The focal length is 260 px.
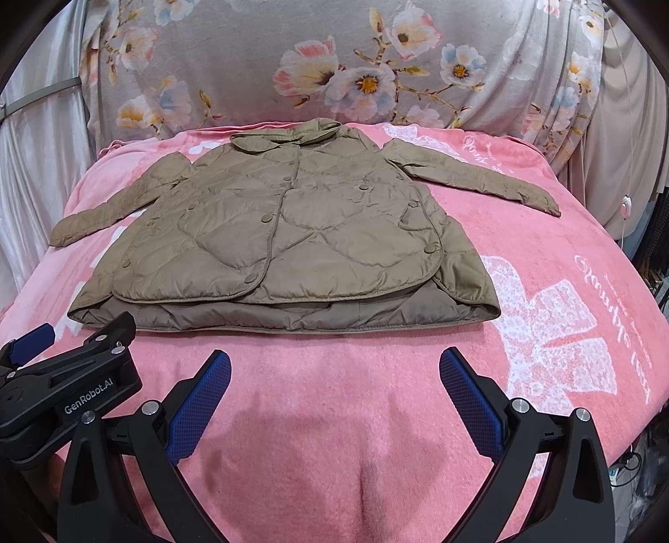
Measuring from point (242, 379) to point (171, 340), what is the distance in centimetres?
9.4

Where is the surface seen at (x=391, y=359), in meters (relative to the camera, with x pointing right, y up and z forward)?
(0.047, -0.067, 0.211)

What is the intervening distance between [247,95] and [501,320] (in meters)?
0.79

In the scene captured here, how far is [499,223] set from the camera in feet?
1.21

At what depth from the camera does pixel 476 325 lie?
0.23 meters

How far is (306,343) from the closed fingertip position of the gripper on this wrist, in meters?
0.10

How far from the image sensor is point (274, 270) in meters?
0.24

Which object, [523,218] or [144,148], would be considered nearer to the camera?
[523,218]

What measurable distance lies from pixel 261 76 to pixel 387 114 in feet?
1.34

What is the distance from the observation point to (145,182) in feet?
1.44

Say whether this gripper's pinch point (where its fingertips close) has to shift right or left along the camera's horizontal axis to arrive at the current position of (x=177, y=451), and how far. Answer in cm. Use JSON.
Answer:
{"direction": "left", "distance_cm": 5.0}

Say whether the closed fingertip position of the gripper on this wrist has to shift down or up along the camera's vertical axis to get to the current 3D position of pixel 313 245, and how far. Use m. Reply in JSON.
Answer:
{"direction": "up", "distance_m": 0.072}

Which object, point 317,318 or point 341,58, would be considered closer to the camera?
point 317,318

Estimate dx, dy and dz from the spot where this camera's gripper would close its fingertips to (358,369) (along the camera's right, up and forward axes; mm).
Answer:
(17, -37, 75)

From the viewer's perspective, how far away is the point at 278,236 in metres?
0.27

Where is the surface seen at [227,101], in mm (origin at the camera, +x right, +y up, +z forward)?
(-321, 530, 581)

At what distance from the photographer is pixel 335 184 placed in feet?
1.18

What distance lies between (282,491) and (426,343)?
0.17m

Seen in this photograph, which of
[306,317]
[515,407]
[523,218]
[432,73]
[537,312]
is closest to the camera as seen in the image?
[515,407]

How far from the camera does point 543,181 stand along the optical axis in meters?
0.55

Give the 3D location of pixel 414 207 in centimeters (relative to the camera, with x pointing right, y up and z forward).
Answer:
(10.6, 9.8, 33.1)

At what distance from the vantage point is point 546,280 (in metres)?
0.27

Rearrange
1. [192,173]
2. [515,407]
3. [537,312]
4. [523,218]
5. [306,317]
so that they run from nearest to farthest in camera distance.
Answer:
[515,407]
[306,317]
[537,312]
[523,218]
[192,173]

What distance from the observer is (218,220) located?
0.29m

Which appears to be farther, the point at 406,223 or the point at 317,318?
the point at 406,223

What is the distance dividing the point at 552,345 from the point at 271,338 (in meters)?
0.30

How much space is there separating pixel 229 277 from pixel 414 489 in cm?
24.1
